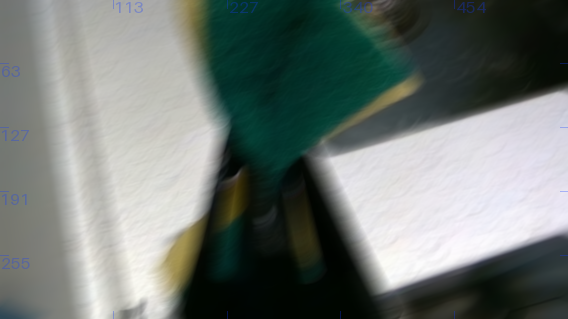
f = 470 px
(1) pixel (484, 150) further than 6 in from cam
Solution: Yes.
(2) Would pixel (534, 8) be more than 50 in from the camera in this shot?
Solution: No.
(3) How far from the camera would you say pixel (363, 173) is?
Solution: 13.0 in.
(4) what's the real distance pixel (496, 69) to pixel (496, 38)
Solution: 1.9 in.
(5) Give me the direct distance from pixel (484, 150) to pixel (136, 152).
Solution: 9.7 in.
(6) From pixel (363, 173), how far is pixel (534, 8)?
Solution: 16.9 in.
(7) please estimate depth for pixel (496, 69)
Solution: 22.2 in.
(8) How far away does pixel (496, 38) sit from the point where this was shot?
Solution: 23.1 in.
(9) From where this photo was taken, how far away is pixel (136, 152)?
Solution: 12.8 in.
